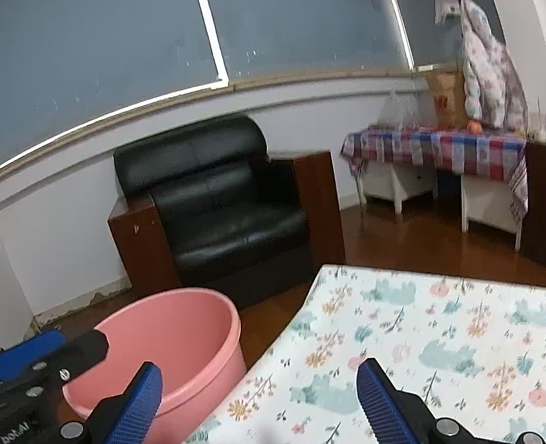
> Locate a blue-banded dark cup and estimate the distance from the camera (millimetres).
I don't see any blue-banded dark cup in this image.
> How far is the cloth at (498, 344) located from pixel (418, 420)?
260 mm
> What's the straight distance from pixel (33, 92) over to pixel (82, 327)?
1350 mm
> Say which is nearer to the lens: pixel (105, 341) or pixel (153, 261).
pixel (105, 341)
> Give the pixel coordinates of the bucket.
(182, 339)
